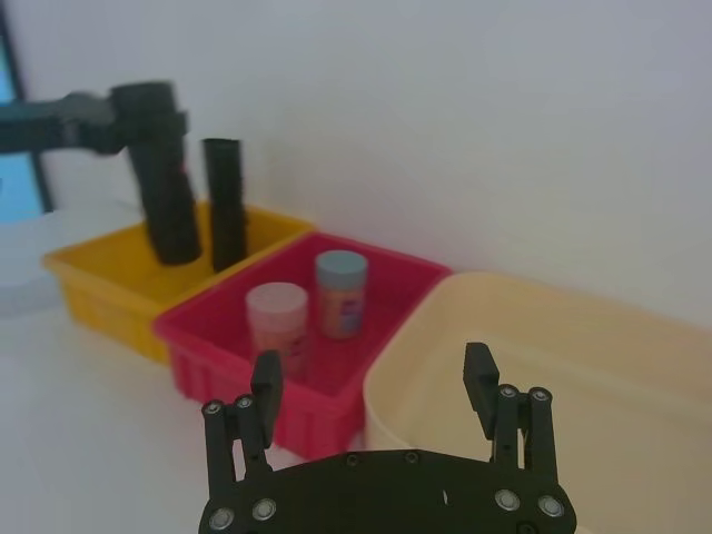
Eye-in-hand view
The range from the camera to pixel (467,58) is 15 in.
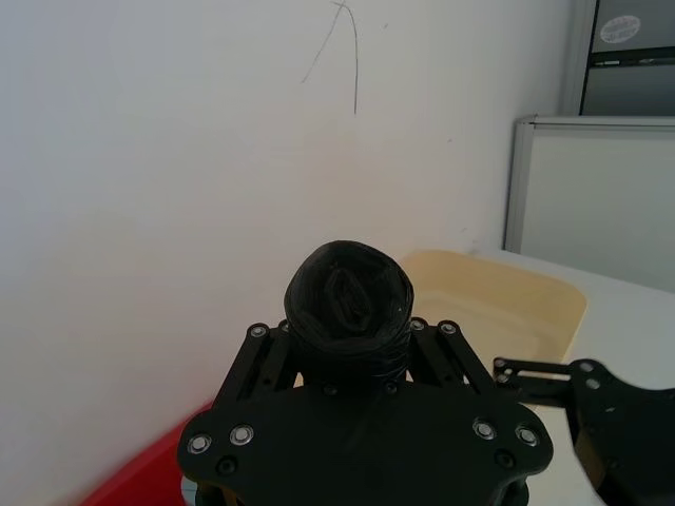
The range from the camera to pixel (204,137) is 14 in.
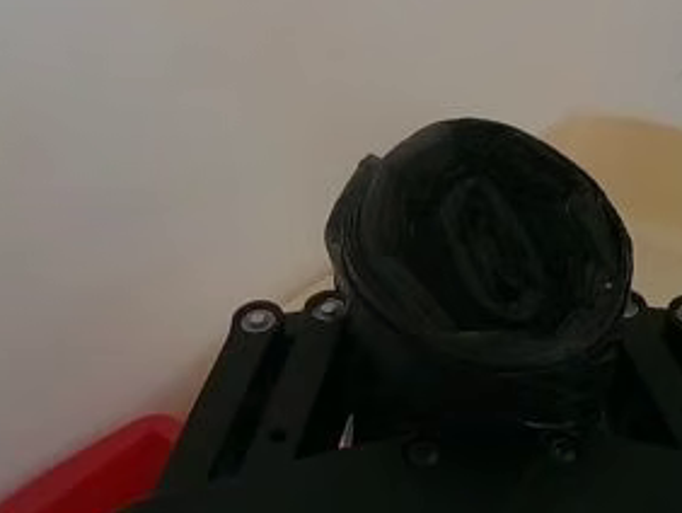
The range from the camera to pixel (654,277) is 24 in.
